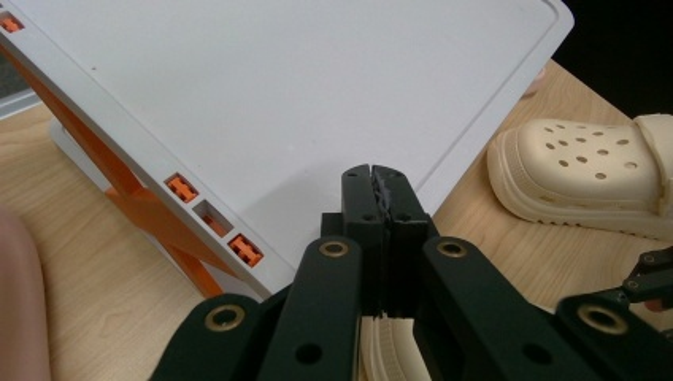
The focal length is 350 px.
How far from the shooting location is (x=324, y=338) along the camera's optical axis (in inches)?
2.02

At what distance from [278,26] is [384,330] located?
0.726 feet

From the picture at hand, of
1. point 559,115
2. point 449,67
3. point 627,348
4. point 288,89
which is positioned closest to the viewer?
point 627,348

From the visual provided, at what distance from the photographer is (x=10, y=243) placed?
0.676 feet

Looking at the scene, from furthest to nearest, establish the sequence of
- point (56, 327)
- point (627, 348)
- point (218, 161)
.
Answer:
point (56, 327)
point (218, 161)
point (627, 348)

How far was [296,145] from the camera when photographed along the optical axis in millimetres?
120

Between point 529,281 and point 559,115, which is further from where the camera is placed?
point 559,115

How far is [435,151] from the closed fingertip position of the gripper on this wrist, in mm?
39

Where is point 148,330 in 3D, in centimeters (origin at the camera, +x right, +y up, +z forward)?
(-12.5, -9.3, 22.7)

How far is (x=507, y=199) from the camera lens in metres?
0.331

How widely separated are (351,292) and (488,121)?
0.114m

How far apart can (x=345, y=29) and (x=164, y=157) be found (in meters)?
0.097

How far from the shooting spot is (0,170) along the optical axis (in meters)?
0.253

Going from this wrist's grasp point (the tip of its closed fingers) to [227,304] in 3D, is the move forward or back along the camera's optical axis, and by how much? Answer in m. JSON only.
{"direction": "back", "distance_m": 0.051}

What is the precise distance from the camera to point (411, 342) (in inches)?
10.39

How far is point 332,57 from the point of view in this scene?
0.469ft

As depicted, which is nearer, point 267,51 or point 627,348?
point 627,348

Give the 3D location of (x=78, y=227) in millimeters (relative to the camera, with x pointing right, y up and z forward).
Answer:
(-187, -27, 247)

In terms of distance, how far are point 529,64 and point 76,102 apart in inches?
7.57

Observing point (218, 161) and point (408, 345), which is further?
point (408, 345)

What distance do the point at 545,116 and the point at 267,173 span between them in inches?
17.22

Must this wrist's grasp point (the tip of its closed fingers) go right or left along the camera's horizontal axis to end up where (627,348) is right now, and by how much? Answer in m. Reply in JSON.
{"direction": "right", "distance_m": 0.033}

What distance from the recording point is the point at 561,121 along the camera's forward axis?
1.119 ft

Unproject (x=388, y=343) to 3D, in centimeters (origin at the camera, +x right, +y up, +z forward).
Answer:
(3.9, -11.5, 25.9)

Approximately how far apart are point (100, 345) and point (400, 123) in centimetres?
23.0

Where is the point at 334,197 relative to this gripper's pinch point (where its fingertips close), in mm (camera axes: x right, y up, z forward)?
(-11, 0, 2)

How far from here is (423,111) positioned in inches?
5.56
